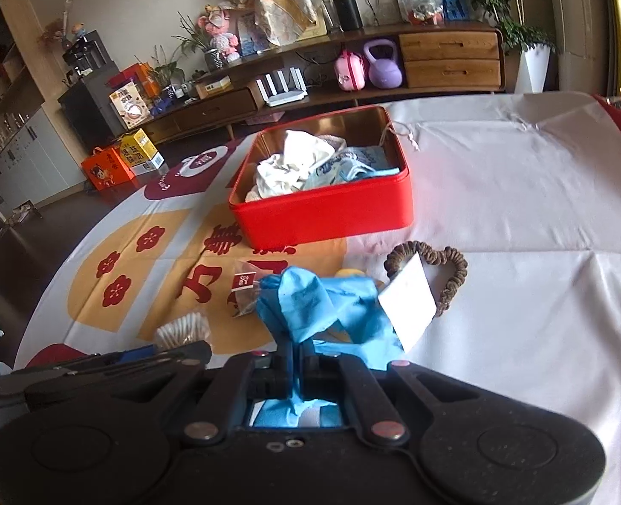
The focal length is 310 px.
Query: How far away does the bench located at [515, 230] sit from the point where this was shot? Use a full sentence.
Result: Relative to the camera, the bench located at [515, 230] sits at a depth of 10.3 inches.
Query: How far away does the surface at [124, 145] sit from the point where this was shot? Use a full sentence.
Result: Relative to the camera, the surface at [124, 145] sits at a depth of 72.0 inches.
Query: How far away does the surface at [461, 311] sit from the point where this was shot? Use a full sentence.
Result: Relative to the camera, the surface at [461, 311] sits at a depth of 8.8 inches.
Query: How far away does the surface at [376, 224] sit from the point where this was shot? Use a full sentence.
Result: Relative to the camera, the surface at [376, 224] sits at a depth of 11.9 inches.
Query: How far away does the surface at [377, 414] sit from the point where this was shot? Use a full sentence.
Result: Relative to the camera, the surface at [377, 414] sits at a depth of 2.4 inches.
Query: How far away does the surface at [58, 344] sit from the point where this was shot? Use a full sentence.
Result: Relative to the camera, the surface at [58, 344] sits at a depth of 12.8 inches.
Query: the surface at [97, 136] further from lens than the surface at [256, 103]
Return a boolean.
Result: true
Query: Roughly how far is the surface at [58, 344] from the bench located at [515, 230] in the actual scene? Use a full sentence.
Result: In the real scene, the surface at [58, 344] and the bench located at [515, 230] are separated by 22.6 inches, point to point.
